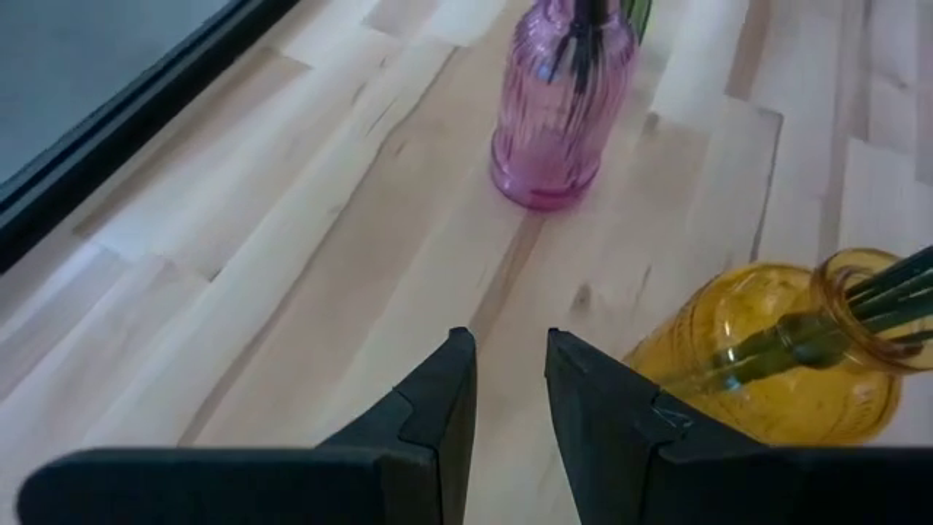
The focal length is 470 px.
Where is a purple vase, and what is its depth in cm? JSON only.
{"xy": [575, 43], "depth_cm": 19.9}
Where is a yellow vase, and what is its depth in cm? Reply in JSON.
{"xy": [824, 403], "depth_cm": 13.6}
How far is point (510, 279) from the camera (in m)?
0.256
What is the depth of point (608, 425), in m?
0.071
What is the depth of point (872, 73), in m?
0.350
